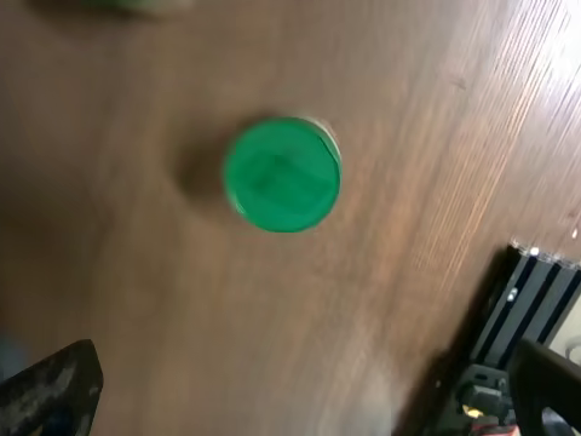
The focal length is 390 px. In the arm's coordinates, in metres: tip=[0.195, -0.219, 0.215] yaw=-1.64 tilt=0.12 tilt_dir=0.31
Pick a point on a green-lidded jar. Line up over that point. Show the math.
Green-lidded jar: pixel (282, 162)
Spot straight below the gripper: (322, 202)
Error right in the image ≈ -0.023 m
Error up in the image ≈ 0.022 m
Image right, in the arm's axes = (cos(yaw), sin(yaw)) = (cos(-1.64), sin(-1.64)) = (-0.069, -0.998)
Image up, in the arm's axes = (-sin(yaw), cos(yaw)) = (0.998, -0.069)
Move = error right × image right + error up × image up = -0.023 × (-0.069, -0.998) + 0.022 × (0.998, -0.069) = (0.024, 0.021) m
Goal = tip + move = (0.195, -0.219) + (0.024, 0.021) = (0.219, -0.198) m
Distance to move = √(0.024² + 0.021²) = 0.032 m
Lined up already (within 0.02 m)? 0.032 ≥ 0.02, so no
